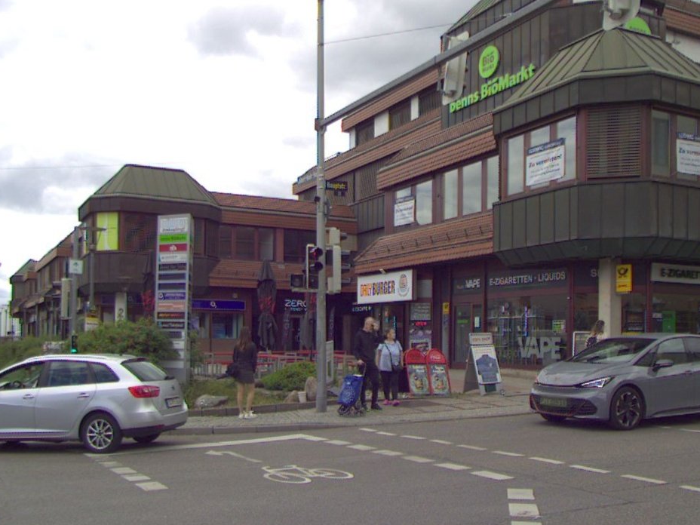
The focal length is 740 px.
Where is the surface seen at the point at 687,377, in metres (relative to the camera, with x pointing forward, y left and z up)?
(12.92, -5.81, -1.92)

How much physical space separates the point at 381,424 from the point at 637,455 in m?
4.54

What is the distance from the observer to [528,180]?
67.3 feet

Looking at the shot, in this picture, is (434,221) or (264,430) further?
(434,221)

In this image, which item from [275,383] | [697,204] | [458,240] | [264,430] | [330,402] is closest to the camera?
[264,430]

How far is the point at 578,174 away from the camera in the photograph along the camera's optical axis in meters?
18.8

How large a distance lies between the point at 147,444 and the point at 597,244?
12.6m

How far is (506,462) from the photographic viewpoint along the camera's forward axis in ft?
27.6

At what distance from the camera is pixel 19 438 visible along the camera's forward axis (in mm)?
12143

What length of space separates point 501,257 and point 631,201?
14.1ft

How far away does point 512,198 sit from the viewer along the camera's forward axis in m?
20.7

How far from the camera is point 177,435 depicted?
11.7m

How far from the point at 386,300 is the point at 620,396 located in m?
16.2

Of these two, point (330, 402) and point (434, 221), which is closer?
point (330, 402)

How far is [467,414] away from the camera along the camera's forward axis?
1316 centimetres

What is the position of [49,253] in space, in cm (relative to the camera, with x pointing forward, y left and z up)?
(5586, 2287, 68)

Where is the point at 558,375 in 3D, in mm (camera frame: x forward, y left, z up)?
(12542, -3503, -1829)

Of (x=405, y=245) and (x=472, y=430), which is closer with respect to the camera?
(x=472, y=430)

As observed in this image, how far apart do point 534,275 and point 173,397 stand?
1350 cm

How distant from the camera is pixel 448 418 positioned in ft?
41.8

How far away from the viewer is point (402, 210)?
91.2 feet

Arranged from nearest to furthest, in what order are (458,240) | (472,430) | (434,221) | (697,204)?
(472,430), (697,204), (458,240), (434,221)

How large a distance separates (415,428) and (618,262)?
9810mm
